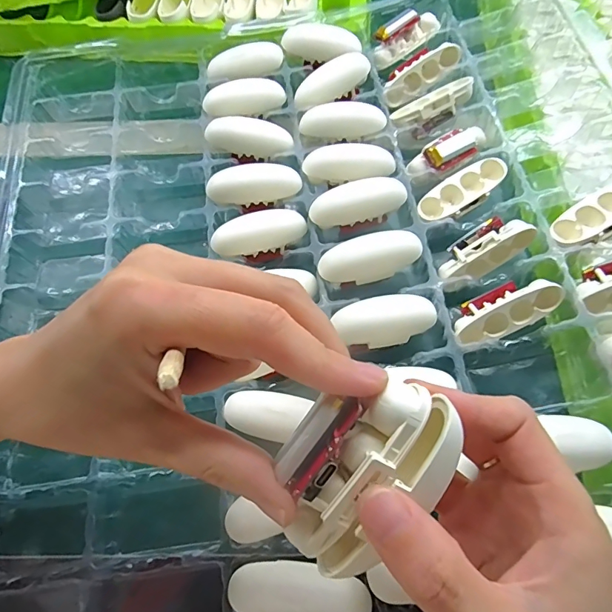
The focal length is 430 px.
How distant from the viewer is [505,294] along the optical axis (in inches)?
10.15

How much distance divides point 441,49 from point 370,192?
146mm

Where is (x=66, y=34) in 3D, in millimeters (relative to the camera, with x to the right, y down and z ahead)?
(-233, -264, 414)

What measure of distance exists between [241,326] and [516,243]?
8.74 inches

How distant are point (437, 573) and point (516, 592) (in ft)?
0.096

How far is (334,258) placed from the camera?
0.272m

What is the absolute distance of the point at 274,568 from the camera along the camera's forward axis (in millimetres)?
210

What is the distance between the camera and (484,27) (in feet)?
1.129

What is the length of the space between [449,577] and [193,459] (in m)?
0.075

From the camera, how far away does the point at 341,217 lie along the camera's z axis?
296mm

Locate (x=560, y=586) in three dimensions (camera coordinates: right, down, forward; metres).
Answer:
(0.069, 0.076, 0.115)

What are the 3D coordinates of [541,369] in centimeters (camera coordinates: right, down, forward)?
(14.2, 3.8, 25.8)

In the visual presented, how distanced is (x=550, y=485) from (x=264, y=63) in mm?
360

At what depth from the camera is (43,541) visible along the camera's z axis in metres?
0.250

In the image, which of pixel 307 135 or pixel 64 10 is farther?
pixel 64 10

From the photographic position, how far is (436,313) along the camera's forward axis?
0.265 m

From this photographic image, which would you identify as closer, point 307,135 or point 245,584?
point 245,584

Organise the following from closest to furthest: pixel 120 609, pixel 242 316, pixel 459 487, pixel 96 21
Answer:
pixel 242 316 → pixel 459 487 → pixel 120 609 → pixel 96 21

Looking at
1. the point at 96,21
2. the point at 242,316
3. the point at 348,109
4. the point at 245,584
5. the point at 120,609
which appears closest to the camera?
the point at 242,316

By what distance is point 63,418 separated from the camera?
12.8 centimetres

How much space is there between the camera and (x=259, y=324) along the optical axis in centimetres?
11.2

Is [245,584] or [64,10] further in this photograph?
[64,10]

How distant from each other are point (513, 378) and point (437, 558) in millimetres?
183
